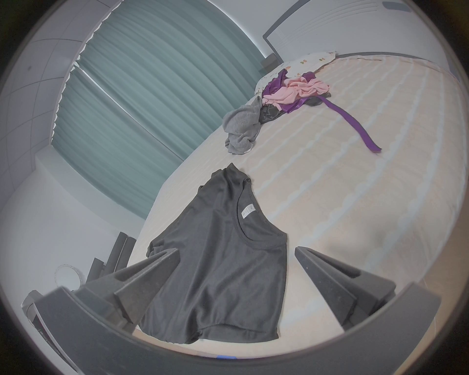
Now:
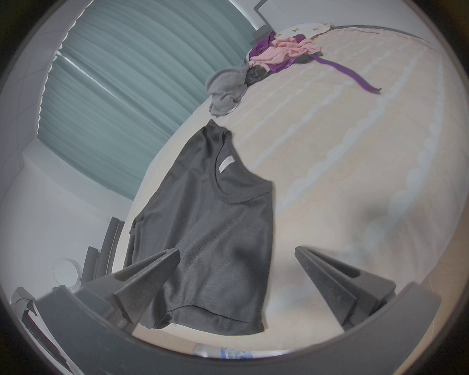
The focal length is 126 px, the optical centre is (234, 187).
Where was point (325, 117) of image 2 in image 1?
[331, 178]
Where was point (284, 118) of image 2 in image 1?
[297, 173]
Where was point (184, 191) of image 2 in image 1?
[209, 229]
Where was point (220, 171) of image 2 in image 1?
[243, 217]
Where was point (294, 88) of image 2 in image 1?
[305, 139]
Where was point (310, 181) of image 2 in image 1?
[314, 237]
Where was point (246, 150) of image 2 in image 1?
[264, 199]
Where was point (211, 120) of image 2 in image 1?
[231, 164]
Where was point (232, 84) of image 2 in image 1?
[247, 124]
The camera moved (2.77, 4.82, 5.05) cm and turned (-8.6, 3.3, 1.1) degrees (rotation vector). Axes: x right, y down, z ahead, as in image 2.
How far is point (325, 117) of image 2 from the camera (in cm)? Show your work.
Match in image 1: (331, 178)
Lens distortion: too large to triangulate
Depth by eye ≈ 13.1 cm
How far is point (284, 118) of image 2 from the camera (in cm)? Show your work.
Match in image 1: (297, 173)
Lens distortion: too large to triangulate
Depth by eye ≈ 18.3 cm
